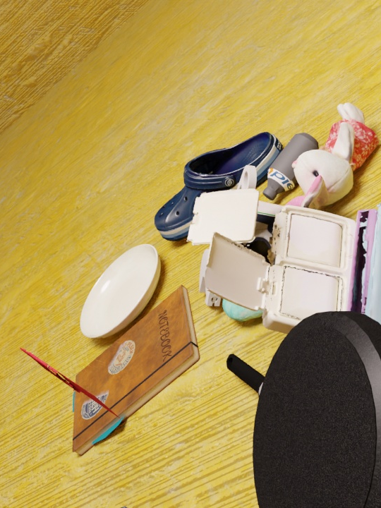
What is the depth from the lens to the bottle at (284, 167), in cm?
95.6
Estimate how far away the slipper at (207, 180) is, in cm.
105.7
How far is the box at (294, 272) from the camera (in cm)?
68.7
